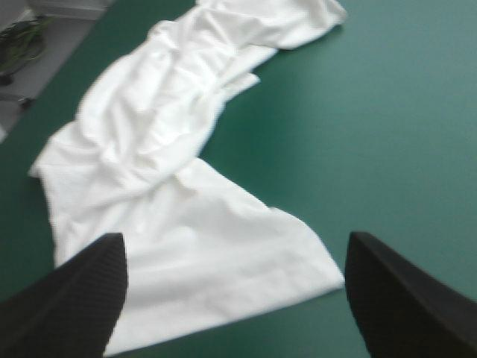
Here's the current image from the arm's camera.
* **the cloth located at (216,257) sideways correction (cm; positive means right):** -1.4
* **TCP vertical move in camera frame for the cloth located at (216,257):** down
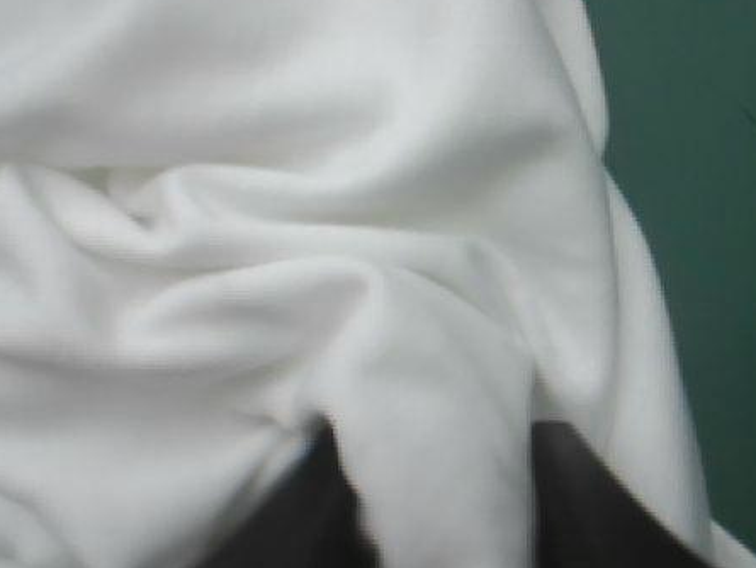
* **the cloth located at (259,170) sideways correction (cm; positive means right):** -2.8
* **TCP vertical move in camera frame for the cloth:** up
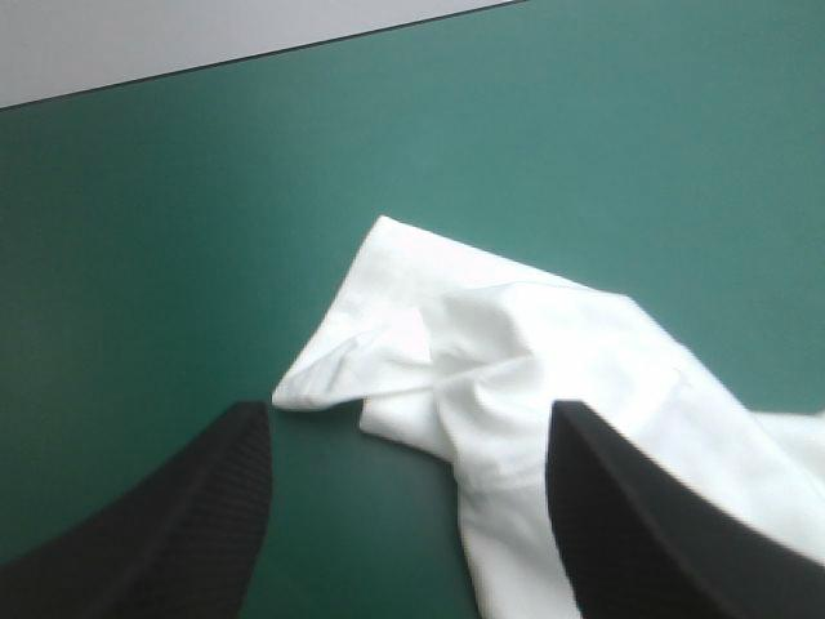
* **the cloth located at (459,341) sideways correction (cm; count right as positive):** +2.0
